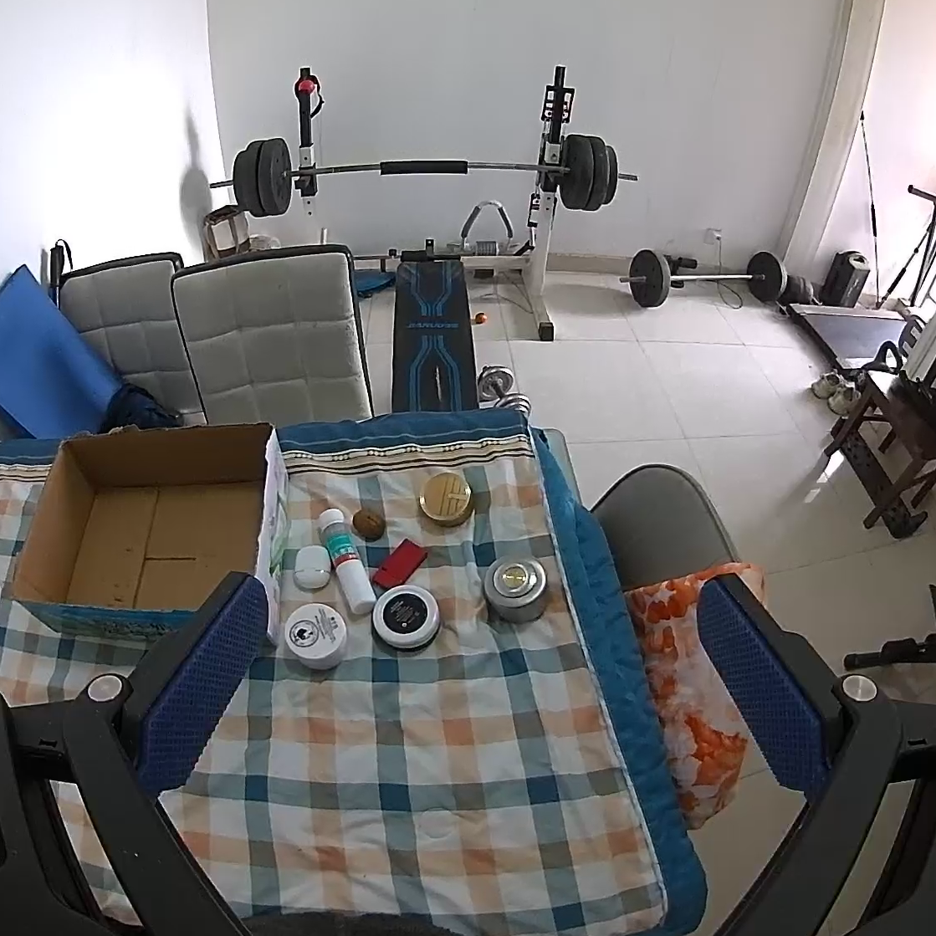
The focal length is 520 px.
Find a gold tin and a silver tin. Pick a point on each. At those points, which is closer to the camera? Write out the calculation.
Gold tin: at (447, 498), depth ≈ 64.3 cm
Silver tin: at (515, 589), depth ≈ 56.0 cm
Comparison: 56.0 < 64.3
Answer: silver tin
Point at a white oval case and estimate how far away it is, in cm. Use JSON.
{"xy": [310, 568], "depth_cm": 58.7}
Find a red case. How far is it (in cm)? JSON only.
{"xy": [401, 561], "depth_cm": 60.8}
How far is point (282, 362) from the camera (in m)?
1.071
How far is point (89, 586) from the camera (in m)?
0.523
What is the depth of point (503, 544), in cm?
62.4
